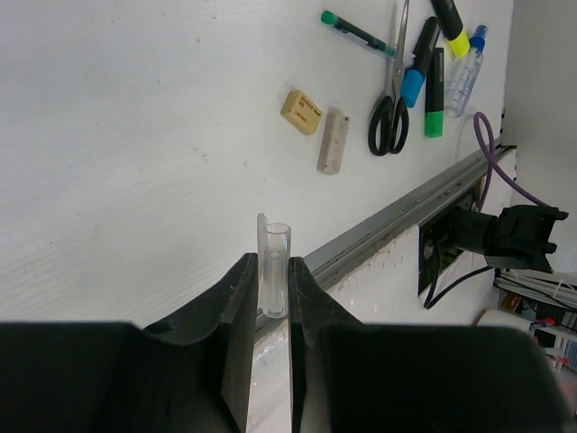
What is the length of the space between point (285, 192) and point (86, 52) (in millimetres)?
171

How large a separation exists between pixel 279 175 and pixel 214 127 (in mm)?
73

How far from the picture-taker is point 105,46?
0.617 ft

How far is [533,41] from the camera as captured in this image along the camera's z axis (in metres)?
0.640

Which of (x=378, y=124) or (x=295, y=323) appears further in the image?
(x=378, y=124)

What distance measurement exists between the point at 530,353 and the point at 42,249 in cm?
22.0

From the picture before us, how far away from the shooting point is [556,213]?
0.435 metres

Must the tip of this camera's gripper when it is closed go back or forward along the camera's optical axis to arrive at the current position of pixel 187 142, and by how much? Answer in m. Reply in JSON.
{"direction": "forward", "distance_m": 0.083}

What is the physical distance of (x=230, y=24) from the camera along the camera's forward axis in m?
0.235

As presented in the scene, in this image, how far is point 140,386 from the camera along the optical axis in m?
0.039

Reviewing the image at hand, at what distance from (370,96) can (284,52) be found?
0.121m

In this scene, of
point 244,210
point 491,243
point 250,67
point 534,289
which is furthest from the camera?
point 534,289

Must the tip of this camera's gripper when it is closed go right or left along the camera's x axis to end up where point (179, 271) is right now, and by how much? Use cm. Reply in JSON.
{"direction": "left", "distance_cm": 6.9}

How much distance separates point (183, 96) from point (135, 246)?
10.0 cm

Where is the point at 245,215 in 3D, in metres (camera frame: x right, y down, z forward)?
(-0.031, -0.005, 0.278)

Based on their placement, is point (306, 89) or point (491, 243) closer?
point (306, 89)

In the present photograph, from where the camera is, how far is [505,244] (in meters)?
0.466

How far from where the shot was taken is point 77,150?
0.190 meters

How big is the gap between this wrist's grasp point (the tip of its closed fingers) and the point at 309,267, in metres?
0.203

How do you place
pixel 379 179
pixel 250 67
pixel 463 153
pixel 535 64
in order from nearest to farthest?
pixel 250 67 < pixel 379 179 < pixel 463 153 < pixel 535 64

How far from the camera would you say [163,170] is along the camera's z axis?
0.225 m

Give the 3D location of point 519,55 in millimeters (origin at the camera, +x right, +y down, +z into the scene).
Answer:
(445, -315, 660)

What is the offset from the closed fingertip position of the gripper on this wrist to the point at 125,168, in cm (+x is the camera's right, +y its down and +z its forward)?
(-8.9, -4.9, 6.0)

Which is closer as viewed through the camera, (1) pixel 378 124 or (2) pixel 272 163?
(2) pixel 272 163

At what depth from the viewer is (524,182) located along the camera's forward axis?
2.441 ft

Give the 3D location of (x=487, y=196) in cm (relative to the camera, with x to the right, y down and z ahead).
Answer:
(37.5, -4.7, 64.9)
